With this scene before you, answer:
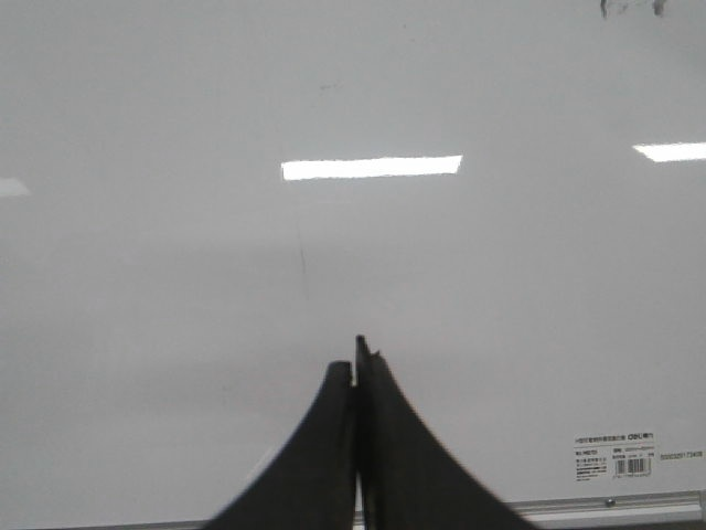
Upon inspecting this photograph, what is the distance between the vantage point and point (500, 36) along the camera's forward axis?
301 mm

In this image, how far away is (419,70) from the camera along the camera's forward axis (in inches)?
11.85

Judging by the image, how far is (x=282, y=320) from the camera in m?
0.311

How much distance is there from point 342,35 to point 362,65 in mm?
19

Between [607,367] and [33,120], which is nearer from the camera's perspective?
[33,120]

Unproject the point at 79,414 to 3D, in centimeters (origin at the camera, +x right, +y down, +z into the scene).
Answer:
(-15.4, 9.3, 31.4)

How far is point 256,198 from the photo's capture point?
30.4 cm

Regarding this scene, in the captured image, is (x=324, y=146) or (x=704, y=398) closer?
(x=324, y=146)

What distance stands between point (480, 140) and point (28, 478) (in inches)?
12.79

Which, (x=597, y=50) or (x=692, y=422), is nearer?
(x=597, y=50)

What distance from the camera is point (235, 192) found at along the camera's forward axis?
11.95 inches

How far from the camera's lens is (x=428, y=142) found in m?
0.305

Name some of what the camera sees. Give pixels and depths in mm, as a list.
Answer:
- board [164,275]: 307 mm
- faint short stroke [300,254]: 308 mm
- printed label sticker [623,456]: 325 mm

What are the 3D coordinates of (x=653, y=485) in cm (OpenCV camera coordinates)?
(18.2, 13.9, 32.8)

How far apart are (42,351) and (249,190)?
149 mm

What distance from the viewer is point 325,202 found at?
1.003 feet

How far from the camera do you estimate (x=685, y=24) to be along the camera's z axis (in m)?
0.305

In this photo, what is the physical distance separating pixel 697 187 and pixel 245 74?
0.263m
